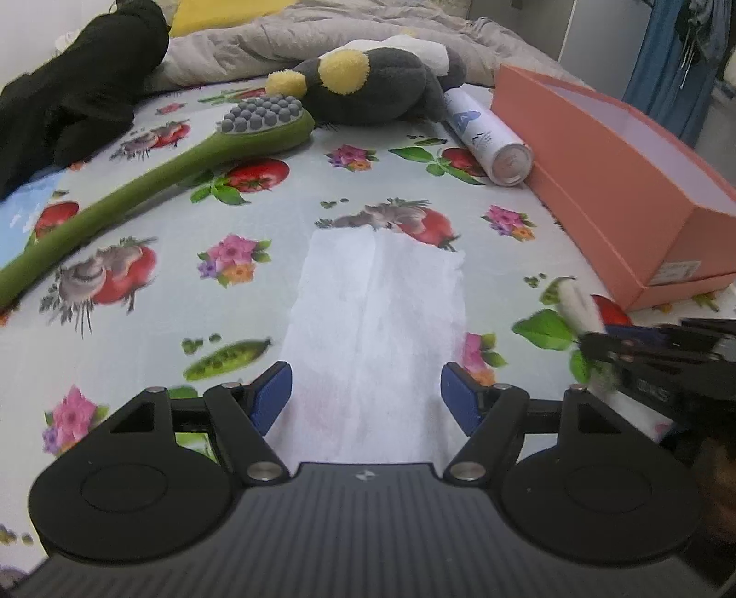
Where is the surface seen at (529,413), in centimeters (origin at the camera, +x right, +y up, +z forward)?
(4.8, -3.7, 8.9)

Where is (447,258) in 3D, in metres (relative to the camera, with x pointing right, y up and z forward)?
(0.063, 0.023, 0.264)

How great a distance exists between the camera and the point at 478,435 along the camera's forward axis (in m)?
0.074

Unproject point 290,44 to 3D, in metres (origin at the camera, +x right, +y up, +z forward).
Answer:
(-0.144, 0.459, 0.518)

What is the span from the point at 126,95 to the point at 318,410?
586mm

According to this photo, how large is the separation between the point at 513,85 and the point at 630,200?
235 millimetres

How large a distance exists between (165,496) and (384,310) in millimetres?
187

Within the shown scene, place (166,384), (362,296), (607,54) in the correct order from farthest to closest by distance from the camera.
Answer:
(607,54) → (362,296) → (166,384)

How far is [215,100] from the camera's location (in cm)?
46.2

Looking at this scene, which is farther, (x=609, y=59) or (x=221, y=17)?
(x=609, y=59)

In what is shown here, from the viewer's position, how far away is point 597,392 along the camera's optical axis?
0.624ft

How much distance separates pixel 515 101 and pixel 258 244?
1.171ft

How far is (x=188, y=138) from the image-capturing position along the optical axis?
371 mm

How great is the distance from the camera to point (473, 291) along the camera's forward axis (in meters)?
0.244

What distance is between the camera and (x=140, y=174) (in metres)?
0.320

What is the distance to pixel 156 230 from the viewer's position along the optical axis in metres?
0.262

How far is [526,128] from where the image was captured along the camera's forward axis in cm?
35.4

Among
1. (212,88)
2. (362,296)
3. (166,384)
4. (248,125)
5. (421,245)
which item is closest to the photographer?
(166,384)

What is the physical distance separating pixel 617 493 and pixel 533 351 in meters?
0.180

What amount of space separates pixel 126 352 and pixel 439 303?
21.5 centimetres

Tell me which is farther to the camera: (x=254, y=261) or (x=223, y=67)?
(x=223, y=67)

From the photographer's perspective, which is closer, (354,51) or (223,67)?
(354,51)

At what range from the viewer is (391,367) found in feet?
0.648
